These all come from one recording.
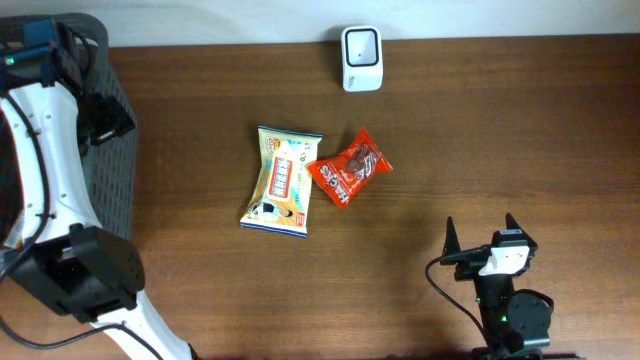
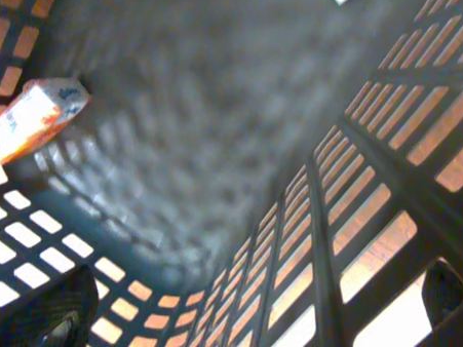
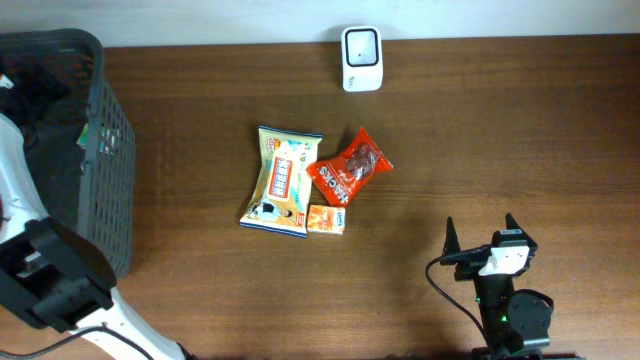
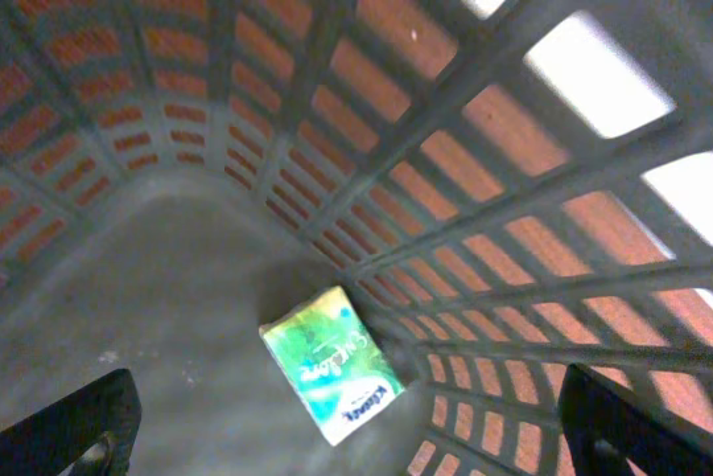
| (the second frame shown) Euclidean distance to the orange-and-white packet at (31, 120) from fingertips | 237 mm |
